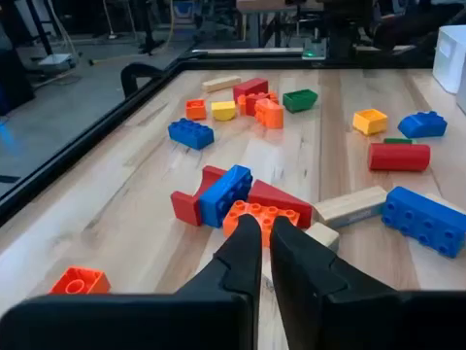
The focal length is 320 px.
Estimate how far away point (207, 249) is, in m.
0.289
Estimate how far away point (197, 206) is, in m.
0.303
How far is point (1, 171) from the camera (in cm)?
209.9
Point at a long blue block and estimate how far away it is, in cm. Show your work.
Pixel: (428, 222)
Edges: (416, 239), (434, 201)
Size in pixels = sqrt((434 - 416)^2 + (239 - 201)^2) = 42 px
Real size: about 3.6 cm
Depth = focal length * real size / size in pixels = 320 * 3.6 / 42 = 27.4 cm
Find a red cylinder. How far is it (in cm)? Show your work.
Pixel: (402, 157)
Edges: (398, 170), (399, 144)
Size in pixels = sqrt((399 - 398)^2 + (170 - 144)^2) = 26 px
Real size: about 3.0 cm
Depth = focal length * real size / size in pixels = 320 * 3.0 / 26 = 36.9 cm
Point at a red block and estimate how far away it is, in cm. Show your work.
Pixel: (266, 194)
Edges: (251, 189), (310, 218)
Size in pixels = sqrt((310 - 251)^2 + (218 - 189)^2) = 66 px
Real size: about 6.1 cm
Depth = focal length * real size / size in pixels = 320 * 6.1 / 66 = 29.6 cm
